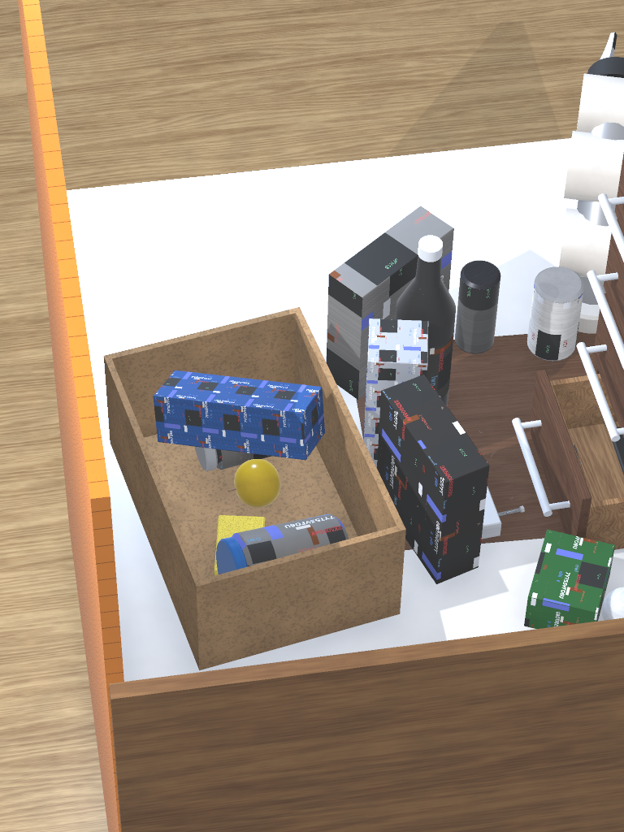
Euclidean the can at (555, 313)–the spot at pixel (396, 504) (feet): 1.2
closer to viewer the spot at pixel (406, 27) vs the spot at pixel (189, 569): spot at pixel (189, 569)
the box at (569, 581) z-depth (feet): 9.8
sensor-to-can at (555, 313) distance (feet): 10.6
